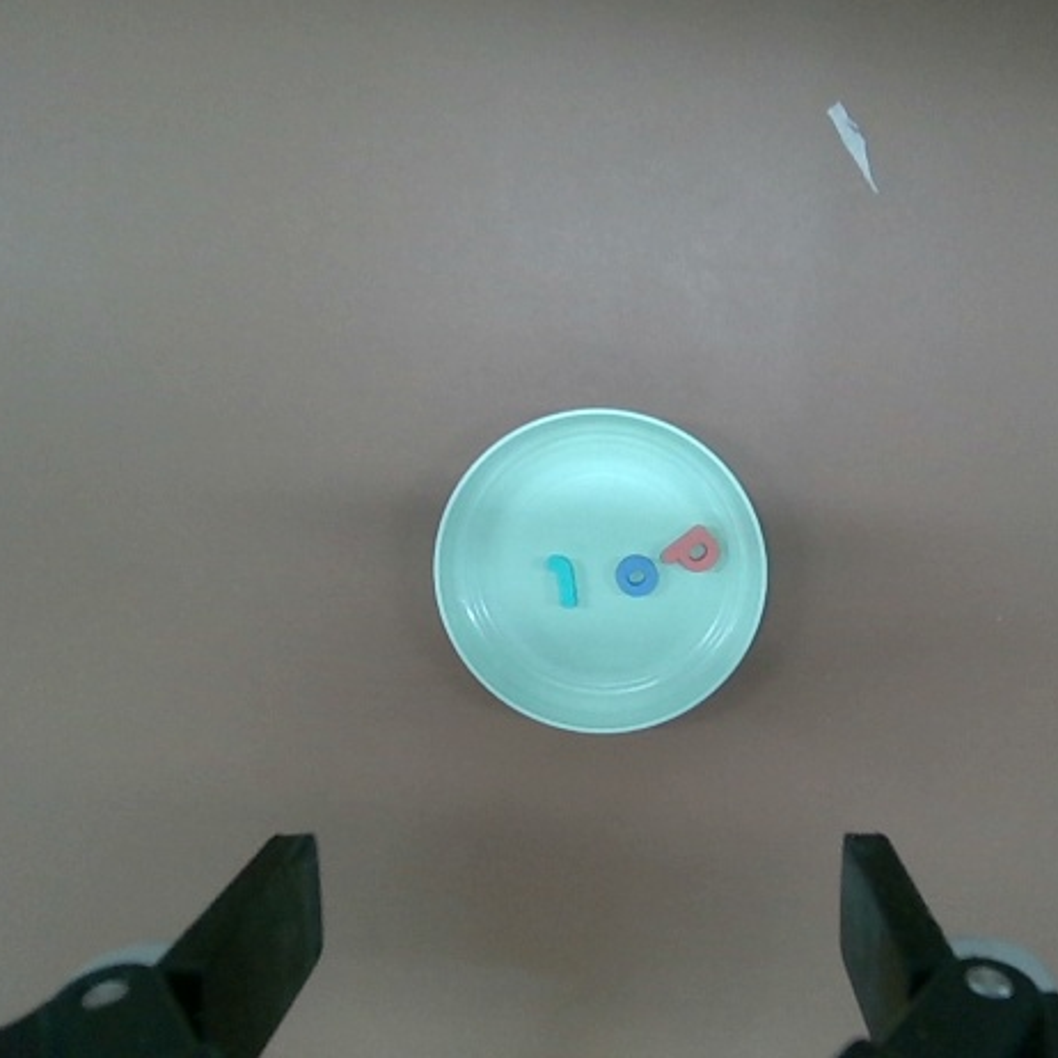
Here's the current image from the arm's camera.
is the green plate thinner than 0.4 m across
True or false? Answer: True
What is the distance between the camera and the green plate (metres)? Answer: 0.549
